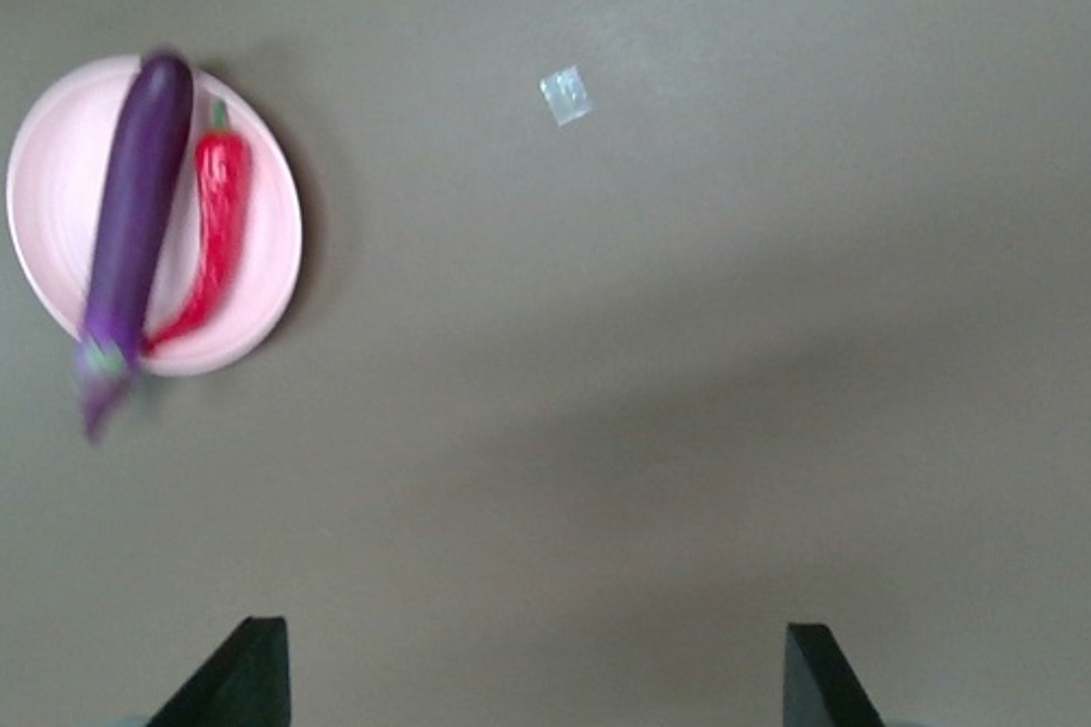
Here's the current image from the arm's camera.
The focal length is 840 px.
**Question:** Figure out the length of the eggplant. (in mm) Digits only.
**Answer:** 251

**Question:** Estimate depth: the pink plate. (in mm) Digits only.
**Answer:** 546

